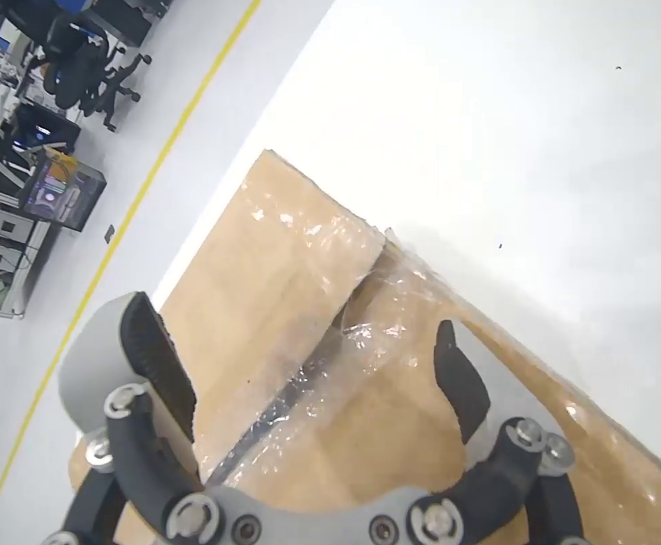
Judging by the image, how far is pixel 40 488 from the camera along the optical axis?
5.945 feet

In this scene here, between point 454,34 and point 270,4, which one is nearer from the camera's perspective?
point 454,34

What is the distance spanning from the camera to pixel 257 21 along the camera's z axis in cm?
186.1

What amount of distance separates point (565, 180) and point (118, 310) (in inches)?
12.43

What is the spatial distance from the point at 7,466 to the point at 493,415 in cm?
367.2

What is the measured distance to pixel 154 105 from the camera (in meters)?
2.302

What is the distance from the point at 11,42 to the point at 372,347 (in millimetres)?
5706

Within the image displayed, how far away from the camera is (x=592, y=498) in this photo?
0.282ft

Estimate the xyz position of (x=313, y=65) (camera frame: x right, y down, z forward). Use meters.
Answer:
(-0.024, -0.289, 0.471)

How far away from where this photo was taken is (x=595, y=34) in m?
0.281

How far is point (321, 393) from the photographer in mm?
132

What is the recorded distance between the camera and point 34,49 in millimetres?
2478

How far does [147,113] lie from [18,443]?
2681 millimetres

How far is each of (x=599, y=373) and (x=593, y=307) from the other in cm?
4.7

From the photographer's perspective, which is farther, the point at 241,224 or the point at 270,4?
the point at 270,4

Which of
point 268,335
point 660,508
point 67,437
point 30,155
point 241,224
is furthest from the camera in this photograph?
point 30,155

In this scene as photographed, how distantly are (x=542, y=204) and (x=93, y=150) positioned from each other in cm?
352.7

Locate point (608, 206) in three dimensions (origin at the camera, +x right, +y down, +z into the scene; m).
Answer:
(0.209, -0.050, 0.243)

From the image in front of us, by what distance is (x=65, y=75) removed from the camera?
2.411 metres

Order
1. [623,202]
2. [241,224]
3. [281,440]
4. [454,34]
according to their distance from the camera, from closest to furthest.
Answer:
[281,440] < [241,224] < [623,202] < [454,34]

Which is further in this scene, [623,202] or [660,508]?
[623,202]

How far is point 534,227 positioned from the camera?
26.7 centimetres

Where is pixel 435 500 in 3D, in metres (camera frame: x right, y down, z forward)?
(0.020, 0.044, 0.058)
